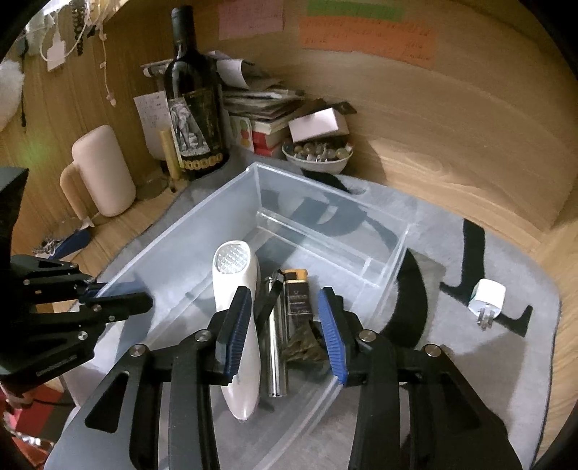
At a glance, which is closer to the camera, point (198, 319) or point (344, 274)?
point (198, 319)

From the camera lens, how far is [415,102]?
0.783 feet

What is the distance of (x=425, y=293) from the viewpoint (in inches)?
7.63

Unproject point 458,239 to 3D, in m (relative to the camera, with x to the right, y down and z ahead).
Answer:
(0.239, -0.001, 0.235)

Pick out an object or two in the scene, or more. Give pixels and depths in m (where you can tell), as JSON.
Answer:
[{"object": "chrome tube", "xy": [276, 358], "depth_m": 0.149}, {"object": "white plug adapter", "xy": [486, 300]}, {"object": "clear plastic bin", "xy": [188, 231]}, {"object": "pink-white container", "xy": [103, 170], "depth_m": 0.252}, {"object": "wine bottle", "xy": [193, 109], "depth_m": 0.229}]

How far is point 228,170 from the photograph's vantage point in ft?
1.02

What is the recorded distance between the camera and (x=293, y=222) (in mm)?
241

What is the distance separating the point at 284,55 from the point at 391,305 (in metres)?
0.41

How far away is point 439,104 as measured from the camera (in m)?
0.22

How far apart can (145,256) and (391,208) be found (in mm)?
291

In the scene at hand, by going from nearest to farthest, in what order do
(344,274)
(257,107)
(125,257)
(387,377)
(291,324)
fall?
(387,377), (291,324), (344,274), (125,257), (257,107)

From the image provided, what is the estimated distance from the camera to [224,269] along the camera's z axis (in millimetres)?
179

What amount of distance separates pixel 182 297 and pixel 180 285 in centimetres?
1.4

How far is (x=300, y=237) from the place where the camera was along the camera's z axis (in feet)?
0.80

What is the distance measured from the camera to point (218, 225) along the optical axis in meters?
0.21

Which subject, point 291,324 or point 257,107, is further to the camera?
point 257,107

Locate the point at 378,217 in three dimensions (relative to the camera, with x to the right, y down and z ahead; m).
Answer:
(0.077, -0.019, 0.169)

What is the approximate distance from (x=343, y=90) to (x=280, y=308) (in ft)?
1.08
